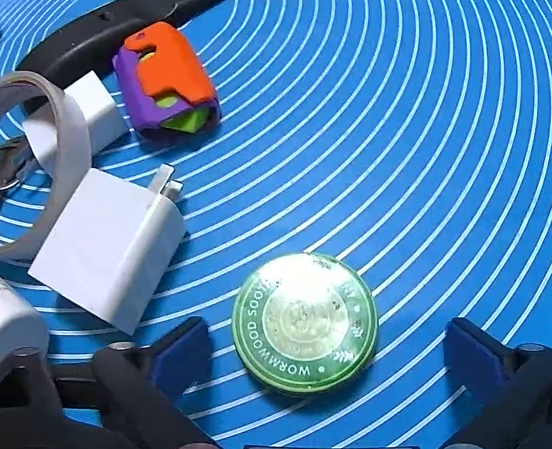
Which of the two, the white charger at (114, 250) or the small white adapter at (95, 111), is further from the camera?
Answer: The small white adapter is deeper.
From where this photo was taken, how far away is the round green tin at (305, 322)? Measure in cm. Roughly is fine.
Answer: It's about 15 centimetres away.
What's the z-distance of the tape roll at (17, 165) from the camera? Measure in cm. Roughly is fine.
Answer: About 21 centimetres.
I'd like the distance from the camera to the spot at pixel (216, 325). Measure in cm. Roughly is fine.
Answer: Somewhere near 17 centimetres.
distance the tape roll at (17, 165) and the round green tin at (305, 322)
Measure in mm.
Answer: Estimated: 175 millimetres.
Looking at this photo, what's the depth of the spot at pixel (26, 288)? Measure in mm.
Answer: It's roughly 184 millimetres from the lens.
